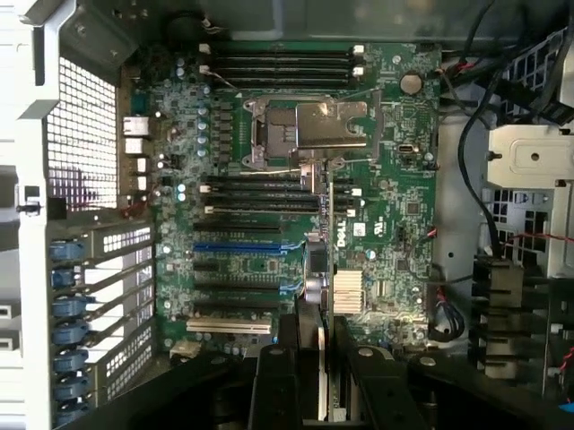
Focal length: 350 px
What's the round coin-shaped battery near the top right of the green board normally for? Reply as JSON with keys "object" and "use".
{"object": "coin cell battery", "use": "keeps the clock and BIOS settings powered when the computer is off"}

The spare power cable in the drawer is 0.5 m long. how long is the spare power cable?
0.5 m

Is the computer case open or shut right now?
The case is open, with the board inside exposed.

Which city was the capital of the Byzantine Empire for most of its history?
Constantinople was its capital for most of its history.

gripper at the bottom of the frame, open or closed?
Closed, or nearly so

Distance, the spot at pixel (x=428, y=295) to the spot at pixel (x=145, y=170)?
0.309 m

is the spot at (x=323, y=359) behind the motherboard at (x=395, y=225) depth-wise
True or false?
false

